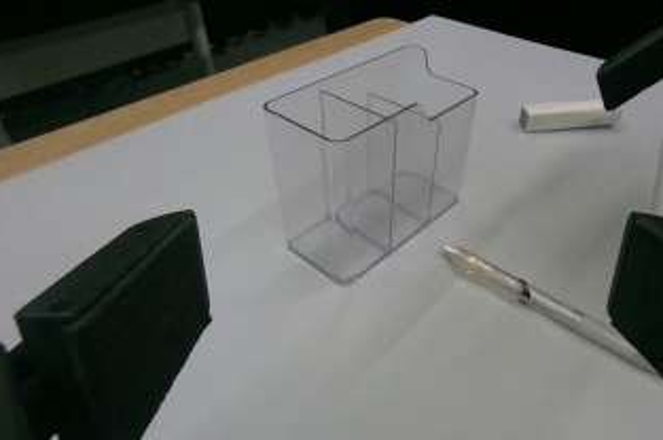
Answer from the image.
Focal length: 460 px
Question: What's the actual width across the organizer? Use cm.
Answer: 13.2 centimeters

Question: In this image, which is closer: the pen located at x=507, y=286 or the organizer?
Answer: the organizer

